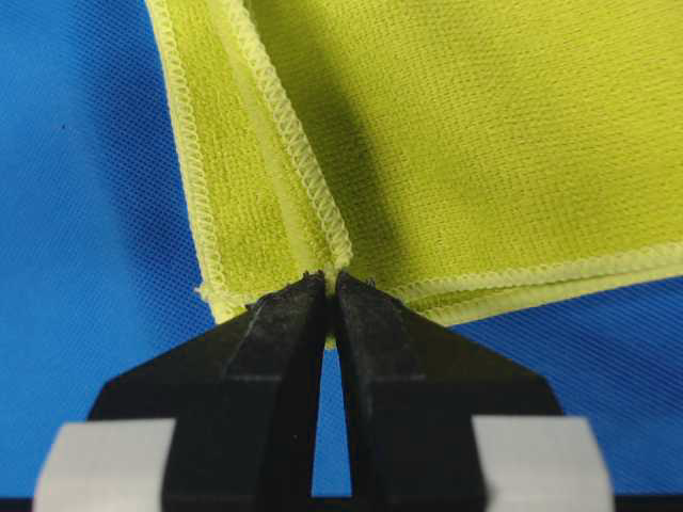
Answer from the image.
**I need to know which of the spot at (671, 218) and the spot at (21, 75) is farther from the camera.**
The spot at (21, 75).

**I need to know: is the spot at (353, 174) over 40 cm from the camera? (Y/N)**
N.

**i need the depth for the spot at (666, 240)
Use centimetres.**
~17.4 cm.

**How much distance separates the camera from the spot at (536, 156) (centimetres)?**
~17.9 cm.

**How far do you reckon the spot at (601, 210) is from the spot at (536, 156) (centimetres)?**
~2.2 cm.

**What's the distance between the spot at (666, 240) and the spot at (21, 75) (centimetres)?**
~18.4 cm.

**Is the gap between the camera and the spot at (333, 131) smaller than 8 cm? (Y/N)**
N.

